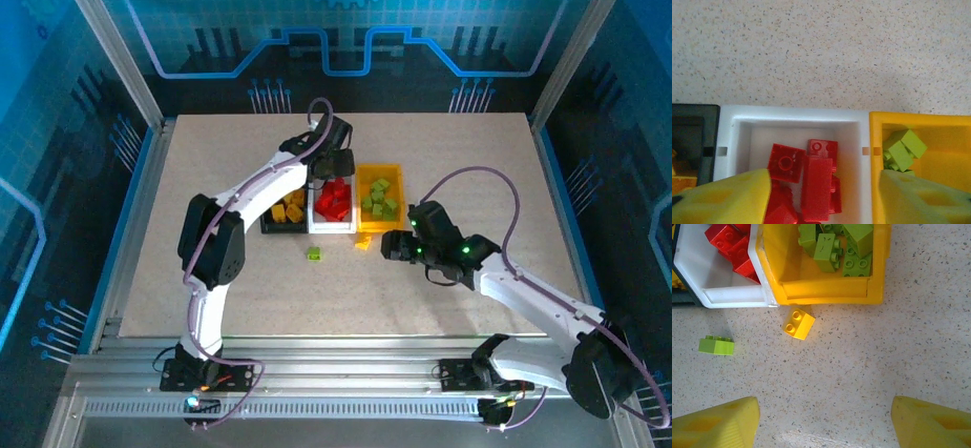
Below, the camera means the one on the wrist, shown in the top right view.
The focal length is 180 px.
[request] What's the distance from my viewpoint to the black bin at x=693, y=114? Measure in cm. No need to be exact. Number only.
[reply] 13
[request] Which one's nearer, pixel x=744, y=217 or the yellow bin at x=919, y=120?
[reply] pixel x=744, y=217
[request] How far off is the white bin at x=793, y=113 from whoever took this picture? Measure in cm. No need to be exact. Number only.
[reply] 15
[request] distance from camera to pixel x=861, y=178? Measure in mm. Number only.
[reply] 149
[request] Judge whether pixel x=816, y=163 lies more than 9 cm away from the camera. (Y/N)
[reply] Y
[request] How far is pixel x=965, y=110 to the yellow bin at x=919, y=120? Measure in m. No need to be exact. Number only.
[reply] 0.17
